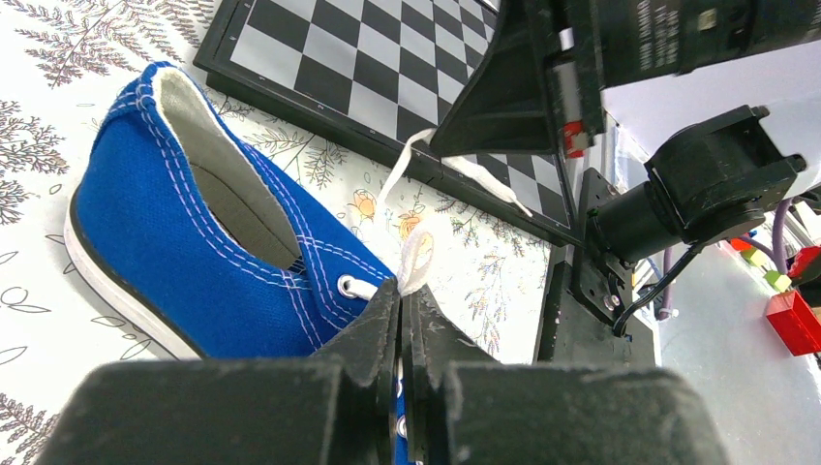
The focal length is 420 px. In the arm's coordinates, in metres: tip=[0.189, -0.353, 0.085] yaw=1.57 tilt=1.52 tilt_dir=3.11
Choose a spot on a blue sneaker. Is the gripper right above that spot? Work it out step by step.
Blue sneaker: at (209, 247)
Spot straight below the gripper: (321, 351)
Error right in the picture ≈ -0.064 m
Error up in the picture ≈ 0.002 m
Picture right, in the arm's axes = (cos(yaw), sin(yaw)) = (cos(1.57), sin(1.57)) = (0.001, 1.000)
Picture up, in the arm's axes = (-sin(yaw), cos(yaw)) = (-1.000, 0.001)
Move = error right · picture right + error up · picture up = -0.064 · (0.001, 1.000) + 0.002 · (-1.000, 0.001) = (-0.002, -0.064) m
Goal = tip + move = (0.189, -0.353) + (-0.002, -0.064) = (0.187, -0.417) m
Length of the move = √((-0.002)² + (-0.064)²) = 0.064 m
Lined up (within 0.02 m)? 0.064 ≥ 0.02, so no
